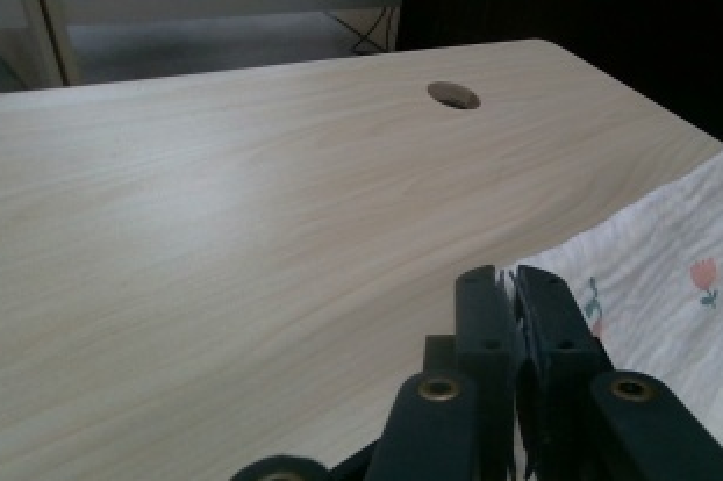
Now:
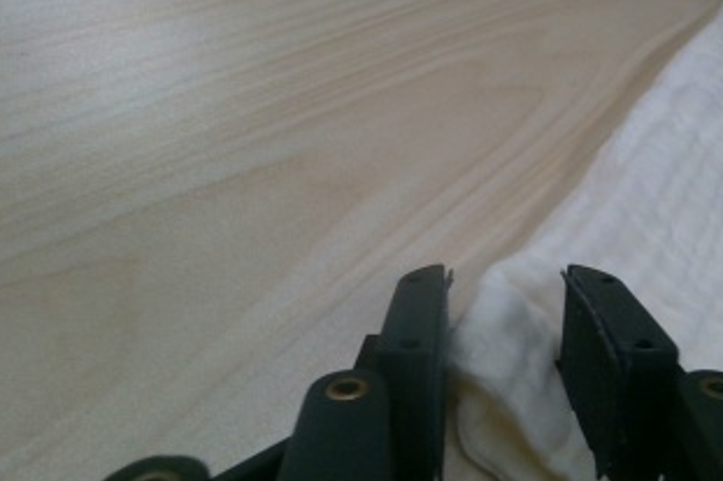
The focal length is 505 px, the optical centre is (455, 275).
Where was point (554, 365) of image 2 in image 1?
out of view
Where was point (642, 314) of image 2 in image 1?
on the gripper
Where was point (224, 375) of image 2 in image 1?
out of view
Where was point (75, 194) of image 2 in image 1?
out of view
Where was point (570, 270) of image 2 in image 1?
on the gripper
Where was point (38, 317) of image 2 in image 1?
out of view
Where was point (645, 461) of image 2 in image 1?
on the gripper
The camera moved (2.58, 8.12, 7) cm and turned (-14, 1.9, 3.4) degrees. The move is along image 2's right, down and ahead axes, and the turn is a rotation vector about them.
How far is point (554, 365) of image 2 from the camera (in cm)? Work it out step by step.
Same point in image 1: out of view, so can't triangulate
Depth by eye ≈ 9.2 cm
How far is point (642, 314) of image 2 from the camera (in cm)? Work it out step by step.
Same point in image 1: it moves with the camera, so can't triangulate
Depth by eye ≈ 7.7 cm
